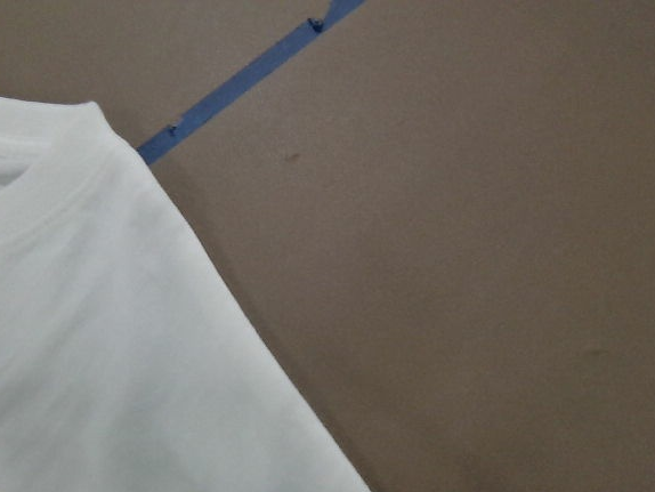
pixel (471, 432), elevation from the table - 0.0 cm.
